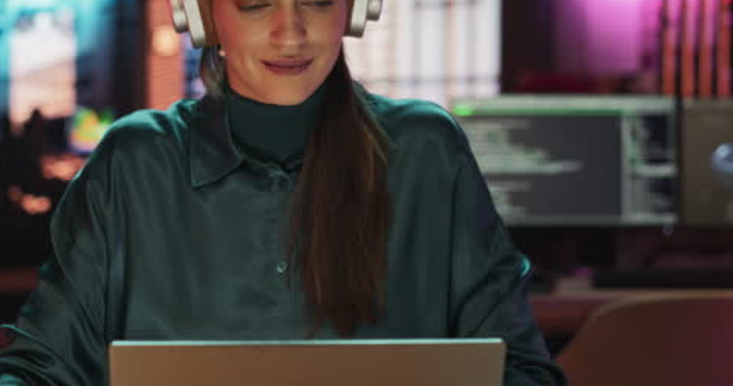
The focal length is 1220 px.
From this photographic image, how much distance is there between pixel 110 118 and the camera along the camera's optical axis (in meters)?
9.53

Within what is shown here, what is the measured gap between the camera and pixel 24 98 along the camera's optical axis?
386 inches

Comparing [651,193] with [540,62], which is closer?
[651,193]

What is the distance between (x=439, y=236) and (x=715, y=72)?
800 cm

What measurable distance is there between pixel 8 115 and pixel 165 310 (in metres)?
8.71

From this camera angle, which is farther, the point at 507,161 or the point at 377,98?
the point at 507,161

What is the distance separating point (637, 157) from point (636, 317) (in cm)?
142

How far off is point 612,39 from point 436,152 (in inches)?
364

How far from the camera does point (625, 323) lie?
2455mm

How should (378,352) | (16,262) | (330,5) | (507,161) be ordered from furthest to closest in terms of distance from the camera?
(16,262) → (507,161) → (330,5) → (378,352)

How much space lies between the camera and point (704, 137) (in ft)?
12.4

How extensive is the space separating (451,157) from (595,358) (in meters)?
1.06

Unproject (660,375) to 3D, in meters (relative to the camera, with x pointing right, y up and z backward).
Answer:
(0.59, -0.37, -2.51)

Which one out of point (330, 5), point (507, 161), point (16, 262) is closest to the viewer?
point (330, 5)

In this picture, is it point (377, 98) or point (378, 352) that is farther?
point (377, 98)

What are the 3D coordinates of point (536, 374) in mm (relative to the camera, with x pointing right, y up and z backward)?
(197, -210, -1437)

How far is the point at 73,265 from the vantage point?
56.3 inches

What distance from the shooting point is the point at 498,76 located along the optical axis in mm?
10628

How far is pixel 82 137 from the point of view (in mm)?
9565

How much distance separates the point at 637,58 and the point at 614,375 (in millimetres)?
8247

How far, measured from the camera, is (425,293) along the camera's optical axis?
4.97 feet

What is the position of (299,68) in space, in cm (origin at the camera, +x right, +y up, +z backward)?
(-8, 14, -140)

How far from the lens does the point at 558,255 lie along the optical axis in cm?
392
